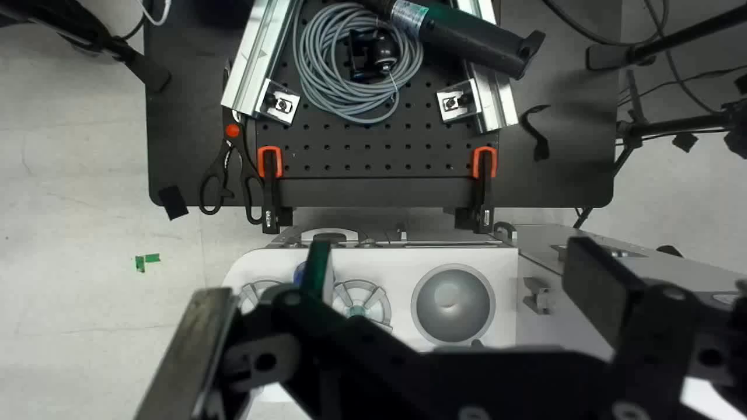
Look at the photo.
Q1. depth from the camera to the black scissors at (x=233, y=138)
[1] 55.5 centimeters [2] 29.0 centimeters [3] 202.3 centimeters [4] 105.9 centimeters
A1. [1]

